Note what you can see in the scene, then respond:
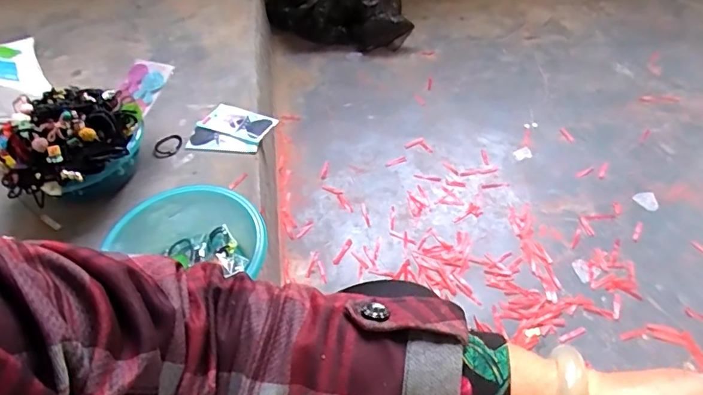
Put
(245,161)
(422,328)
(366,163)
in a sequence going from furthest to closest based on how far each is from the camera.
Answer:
(366,163), (245,161), (422,328)

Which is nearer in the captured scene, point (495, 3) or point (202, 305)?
point (202, 305)

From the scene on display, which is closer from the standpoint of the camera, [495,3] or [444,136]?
[444,136]

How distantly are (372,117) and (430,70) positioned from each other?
0.748ft

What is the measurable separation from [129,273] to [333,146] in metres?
0.917

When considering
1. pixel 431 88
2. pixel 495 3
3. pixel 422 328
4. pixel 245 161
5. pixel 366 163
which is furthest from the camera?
pixel 495 3

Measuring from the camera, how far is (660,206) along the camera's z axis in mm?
979

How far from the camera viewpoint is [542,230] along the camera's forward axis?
954mm

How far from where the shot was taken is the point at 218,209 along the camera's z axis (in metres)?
0.793

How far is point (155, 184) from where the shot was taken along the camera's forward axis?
2.803 feet

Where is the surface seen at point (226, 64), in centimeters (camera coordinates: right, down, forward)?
(-27.9, -29.7, 107.2)

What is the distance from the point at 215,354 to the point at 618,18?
61.72 inches

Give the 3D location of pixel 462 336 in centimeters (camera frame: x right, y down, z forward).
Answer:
(6.1, 7.6, 26.3)

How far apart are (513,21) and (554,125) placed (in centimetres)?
46.9

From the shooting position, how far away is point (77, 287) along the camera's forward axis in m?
0.229

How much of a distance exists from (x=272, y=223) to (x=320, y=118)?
1.387 feet

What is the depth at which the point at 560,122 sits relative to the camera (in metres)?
1.153

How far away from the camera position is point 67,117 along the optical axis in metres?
0.749

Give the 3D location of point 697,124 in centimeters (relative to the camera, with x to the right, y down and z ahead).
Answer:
(79.8, -16.8, 110.7)

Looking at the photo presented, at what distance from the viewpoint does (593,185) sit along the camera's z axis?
1.025m

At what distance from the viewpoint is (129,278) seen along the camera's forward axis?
0.245 metres

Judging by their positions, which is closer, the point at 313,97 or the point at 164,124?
the point at 164,124

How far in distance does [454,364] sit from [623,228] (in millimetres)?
846
